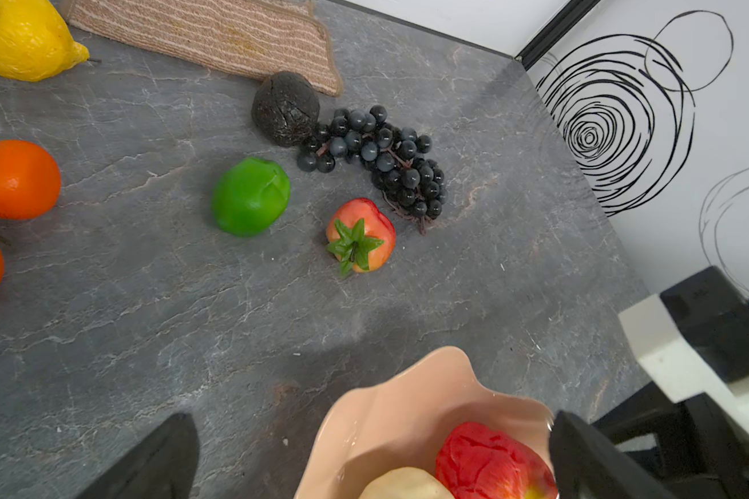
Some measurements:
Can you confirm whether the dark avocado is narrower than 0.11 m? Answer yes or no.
Yes
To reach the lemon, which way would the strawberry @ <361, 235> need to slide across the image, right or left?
Left
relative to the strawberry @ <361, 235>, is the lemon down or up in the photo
Up
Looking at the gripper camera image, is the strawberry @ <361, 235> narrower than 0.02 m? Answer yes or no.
No
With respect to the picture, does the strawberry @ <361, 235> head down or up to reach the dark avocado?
Up
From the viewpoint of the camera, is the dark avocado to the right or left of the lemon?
Right
